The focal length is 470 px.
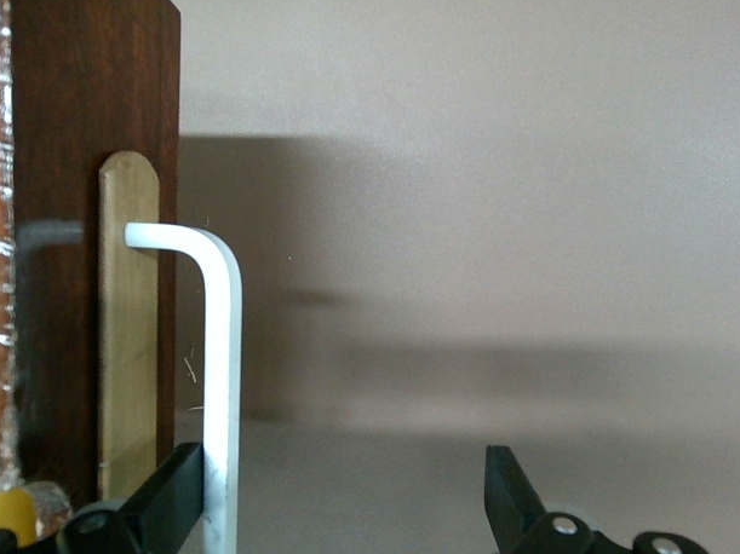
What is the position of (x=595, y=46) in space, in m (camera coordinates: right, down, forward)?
(0.127, -0.130, 0.260)

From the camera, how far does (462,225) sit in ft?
0.901

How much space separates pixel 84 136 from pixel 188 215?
0.153 metres

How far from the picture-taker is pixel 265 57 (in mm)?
278

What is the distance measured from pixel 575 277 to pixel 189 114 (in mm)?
250

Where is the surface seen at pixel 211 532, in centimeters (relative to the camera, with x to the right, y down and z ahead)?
(-4.9, 7.9, 14.4)

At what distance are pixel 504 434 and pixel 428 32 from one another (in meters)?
0.242

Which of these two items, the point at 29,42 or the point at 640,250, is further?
the point at 640,250

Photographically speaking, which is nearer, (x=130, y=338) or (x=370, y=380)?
(x=130, y=338)

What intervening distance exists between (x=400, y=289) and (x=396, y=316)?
1.6 cm

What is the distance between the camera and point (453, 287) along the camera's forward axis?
0.278 m

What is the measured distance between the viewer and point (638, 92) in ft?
0.852

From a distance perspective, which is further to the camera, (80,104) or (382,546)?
(382,546)

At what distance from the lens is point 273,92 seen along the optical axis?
280 millimetres

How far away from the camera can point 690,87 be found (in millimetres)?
257

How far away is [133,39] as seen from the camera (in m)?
0.158

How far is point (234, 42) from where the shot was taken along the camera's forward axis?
27.9 cm
